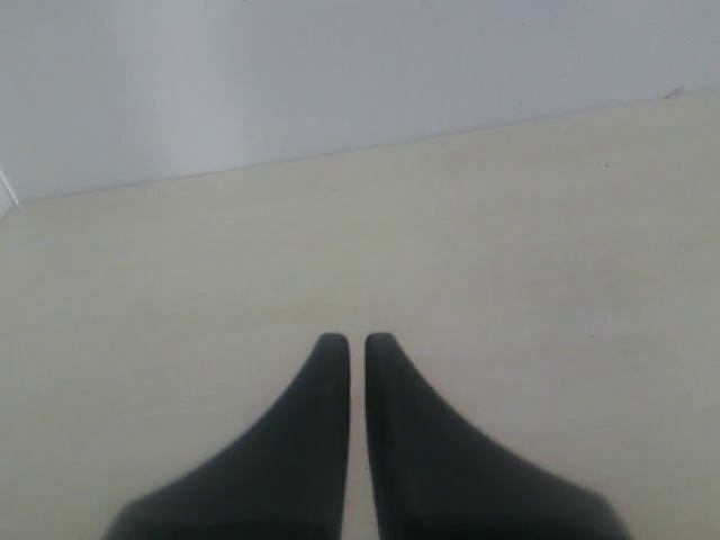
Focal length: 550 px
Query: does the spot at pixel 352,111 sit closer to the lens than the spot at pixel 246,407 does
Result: No.
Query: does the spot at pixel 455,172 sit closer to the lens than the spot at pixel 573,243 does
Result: No.
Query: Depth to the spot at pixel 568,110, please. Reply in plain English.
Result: 65 cm from the camera.
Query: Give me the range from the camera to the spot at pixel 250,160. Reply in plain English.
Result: 67 cm.
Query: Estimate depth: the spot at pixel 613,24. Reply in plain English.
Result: Maybe 59 cm.
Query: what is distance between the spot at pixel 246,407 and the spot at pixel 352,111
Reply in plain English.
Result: 38 cm
